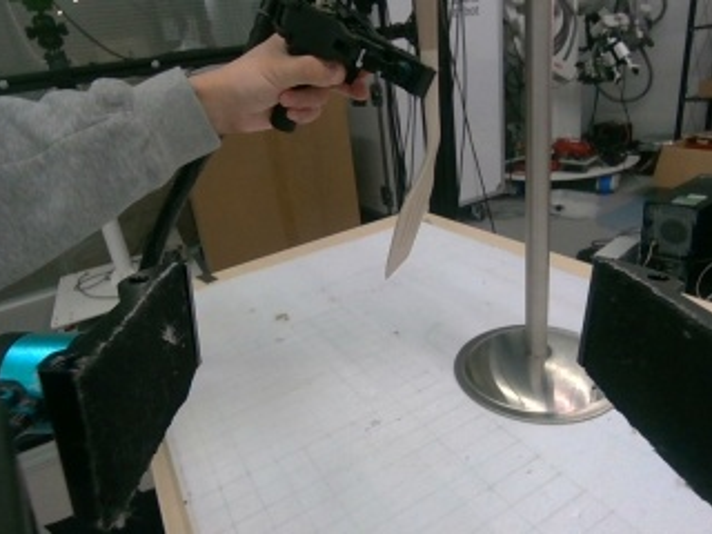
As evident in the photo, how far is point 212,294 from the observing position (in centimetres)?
70.7

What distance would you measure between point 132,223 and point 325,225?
44.53 inches

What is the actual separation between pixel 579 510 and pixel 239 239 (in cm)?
188.9

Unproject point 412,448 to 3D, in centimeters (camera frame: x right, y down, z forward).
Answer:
(4.5, 14.5, 38.9)

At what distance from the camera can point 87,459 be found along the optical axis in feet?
0.20

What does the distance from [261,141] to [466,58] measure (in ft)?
3.85

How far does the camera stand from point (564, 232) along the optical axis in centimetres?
246.0

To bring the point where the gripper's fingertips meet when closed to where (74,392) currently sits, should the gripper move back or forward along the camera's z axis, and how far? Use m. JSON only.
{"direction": "back", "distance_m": 0.053}

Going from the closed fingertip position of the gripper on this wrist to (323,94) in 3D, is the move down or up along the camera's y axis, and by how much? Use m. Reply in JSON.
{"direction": "up", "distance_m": 0.155}

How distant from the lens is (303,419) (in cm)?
43.6

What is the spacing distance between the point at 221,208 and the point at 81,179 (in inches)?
67.60

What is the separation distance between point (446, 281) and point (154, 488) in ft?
1.38

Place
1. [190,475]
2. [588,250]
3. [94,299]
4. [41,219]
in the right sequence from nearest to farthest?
[41,219], [190,475], [588,250], [94,299]

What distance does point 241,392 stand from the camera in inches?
19.07

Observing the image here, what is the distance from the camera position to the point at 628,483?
0.34m

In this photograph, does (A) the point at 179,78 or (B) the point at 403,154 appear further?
(B) the point at 403,154

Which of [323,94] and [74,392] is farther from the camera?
[323,94]

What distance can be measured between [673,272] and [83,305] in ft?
7.74

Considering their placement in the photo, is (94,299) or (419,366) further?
(94,299)

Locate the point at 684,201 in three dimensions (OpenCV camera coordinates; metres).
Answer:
(1.049, -0.211, 1.578)

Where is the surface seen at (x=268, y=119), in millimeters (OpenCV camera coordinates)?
(-79, -133, 432)

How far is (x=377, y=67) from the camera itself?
37.4 centimetres

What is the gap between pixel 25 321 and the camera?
2330 mm

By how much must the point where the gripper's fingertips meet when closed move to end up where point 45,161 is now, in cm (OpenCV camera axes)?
(-21.6, -7.8, 20.6)

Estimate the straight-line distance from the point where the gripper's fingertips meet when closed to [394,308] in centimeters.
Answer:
49.6

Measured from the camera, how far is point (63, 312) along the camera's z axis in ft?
6.97

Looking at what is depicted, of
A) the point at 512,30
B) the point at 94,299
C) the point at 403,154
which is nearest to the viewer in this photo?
the point at 403,154
